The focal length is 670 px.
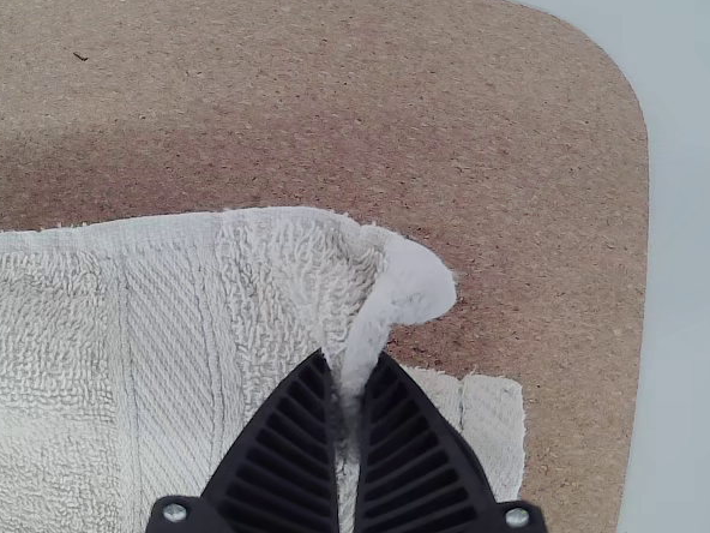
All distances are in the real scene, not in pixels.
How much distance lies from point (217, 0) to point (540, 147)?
0.362ft

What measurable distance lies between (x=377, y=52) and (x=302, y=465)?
5.04 inches

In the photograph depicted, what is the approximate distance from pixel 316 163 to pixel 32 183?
0.275 feet

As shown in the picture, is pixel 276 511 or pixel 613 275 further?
pixel 613 275

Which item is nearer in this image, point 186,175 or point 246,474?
point 246,474

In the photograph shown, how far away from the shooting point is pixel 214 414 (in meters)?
0.156

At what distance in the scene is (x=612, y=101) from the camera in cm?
19.8

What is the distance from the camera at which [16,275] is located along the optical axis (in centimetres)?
15.4

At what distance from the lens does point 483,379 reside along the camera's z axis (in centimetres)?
17.2

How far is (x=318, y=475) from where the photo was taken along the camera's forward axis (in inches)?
4.45

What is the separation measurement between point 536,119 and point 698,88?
0.258 feet

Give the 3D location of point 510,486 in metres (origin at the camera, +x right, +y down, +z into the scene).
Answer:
(0.042, 0.059, 0.164)

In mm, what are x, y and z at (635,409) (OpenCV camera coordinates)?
(84, 43, 177)

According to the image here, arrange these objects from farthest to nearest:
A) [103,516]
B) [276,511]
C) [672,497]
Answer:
[672,497], [103,516], [276,511]

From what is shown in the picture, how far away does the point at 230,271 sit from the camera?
0.528 feet

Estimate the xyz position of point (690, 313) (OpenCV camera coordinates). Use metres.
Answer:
(0.108, 0.015, 0.188)

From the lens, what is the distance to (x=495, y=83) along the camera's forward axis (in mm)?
194

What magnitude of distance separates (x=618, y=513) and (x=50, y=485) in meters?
0.160

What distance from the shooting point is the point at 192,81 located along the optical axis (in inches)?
7.19

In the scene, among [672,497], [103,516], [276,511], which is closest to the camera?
[276,511]

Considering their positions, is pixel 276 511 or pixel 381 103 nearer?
pixel 276 511

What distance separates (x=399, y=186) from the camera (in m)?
0.182

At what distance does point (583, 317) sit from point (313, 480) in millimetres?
103
